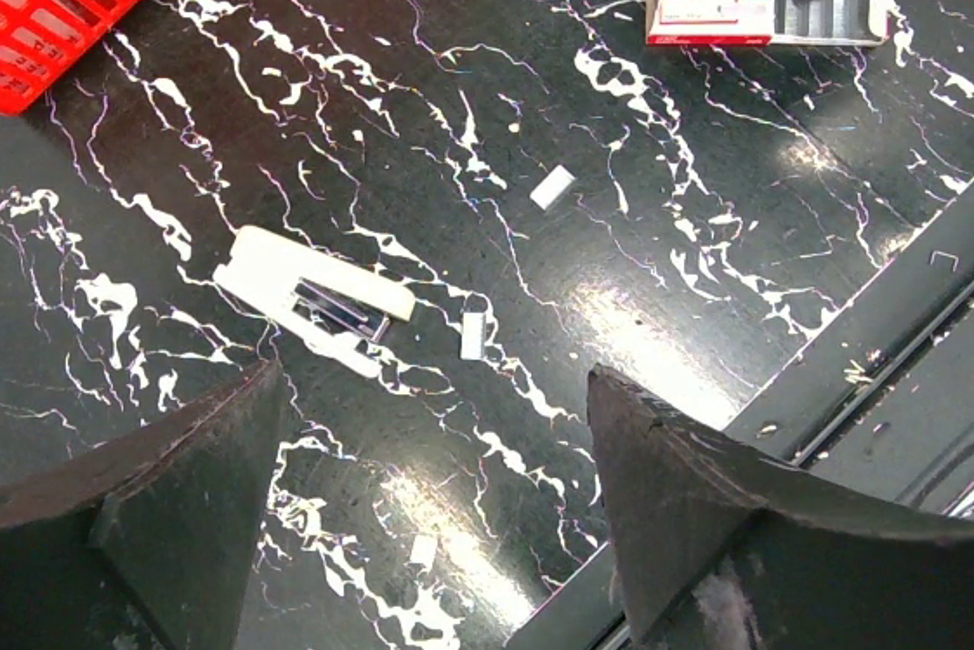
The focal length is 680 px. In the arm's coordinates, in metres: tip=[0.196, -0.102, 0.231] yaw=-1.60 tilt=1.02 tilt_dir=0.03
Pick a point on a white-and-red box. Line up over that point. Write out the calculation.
White-and-red box: at (693, 6)
Where the gripper would land: (473, 388)
Gap right in the picture ≈ 0.123 m
Gap up in the picture ≈ 0.212 m
Picture right, in the arm's axes = (cos(yaw), sin(yaw)) = (cos(-1.60), sin(-1.60)) = (-0.029, -1.000)
Picture up, in the arm's axes = (-sin(yaw), cos(yaw)) = (1.000, -0.029)
Move = gap right × picture right + gap up × picture up = 0.123 × (-0.029, -1.000) + 0.212 × (1.000, -0.029) = (0.208, -0.129) m
Goal = tip + move = (0.196, -0.102) + (0.208, -0.129) = (0.404, -0.231) m
Length of the move = √(0.208² + (-0.129)²) = 0.245 m
Lined up before the move (within 0.02 m)? 0.245 ≥ 0.02, so no
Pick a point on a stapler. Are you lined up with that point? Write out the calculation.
Stapler: at (335, 305)
Where the gripper would land: (473, 388)
Gap right in the picture ≈ -0.072 m
Gap up in the picture ≈ 0.043 m
Picture right, in the arm's axes = (cos(yaw), sin(yaw)) = (cos(-1.60), sin(-1.60)) = (-0.029, -1.000)
Picture up, in the arm's axes = (-sin(yaw), cos(yaw)) = (1.000, -0.029)
Move = gap right × picture right + gap up × picture up = -0.072 × (-0.029, -1.000) + 0.043 × (1.000, -0.029) = (0.045, 0.071) m
Goal = tip + move = (0.196, -0.102) + (0.045, 0.071) = (0.241, -0.031) m
Length of the move = √(0.045² + 0.071²) = 0.084 m
Lined up (within 0.02 m)? 0.084 ≥ 0.02, so no
